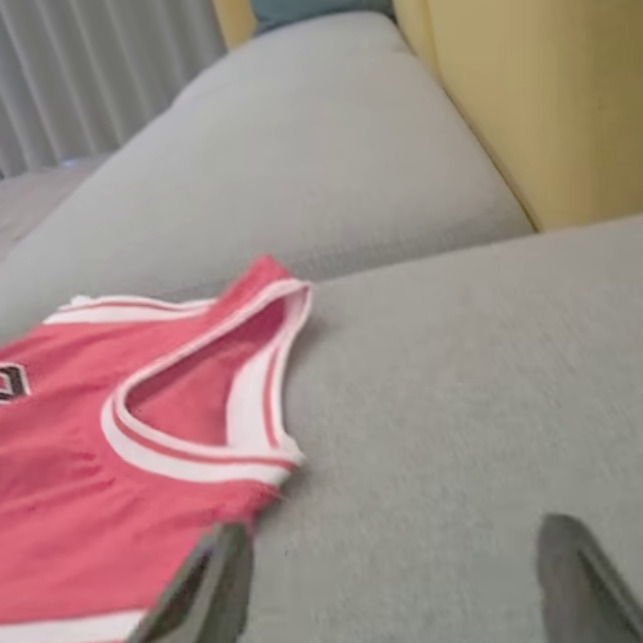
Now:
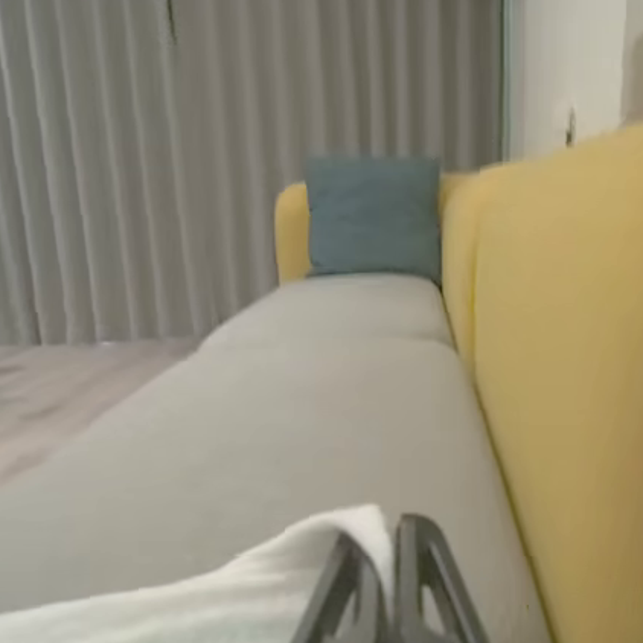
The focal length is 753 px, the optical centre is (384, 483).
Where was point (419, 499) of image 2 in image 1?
[400, 139]
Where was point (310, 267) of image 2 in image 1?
[256, 23]
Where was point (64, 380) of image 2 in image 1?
[40, 202]
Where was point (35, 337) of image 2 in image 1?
out of view
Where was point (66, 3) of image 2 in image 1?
out of view
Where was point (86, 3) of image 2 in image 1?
out of view
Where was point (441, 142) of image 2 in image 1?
out of view
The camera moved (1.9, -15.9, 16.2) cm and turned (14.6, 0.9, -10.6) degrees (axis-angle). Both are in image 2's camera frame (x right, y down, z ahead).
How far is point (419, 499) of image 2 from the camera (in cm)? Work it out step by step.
In image 1: (400, 139)
Lens distortion: small
With the camera's turn undone = (400, 139) rotated by (-14.6, -0.9, 10.6) degrees = (429, 357)
Shift in y = 357 - 499 = -142 px
Pixels from centre = 357 - 483 = -126 px
Depth = (focal length * move down - pixels from centre * move ahead) / shift = (753 * (-15.9) - (-126) * 16.2) / (-142) = (-11972.7 - (-2041.2)) / (-142) = -9931.5 / (-142) = 69.9 cm
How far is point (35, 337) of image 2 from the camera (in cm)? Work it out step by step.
In image 1: out of view, so can't triangulate
Depth: about 363.8 cm
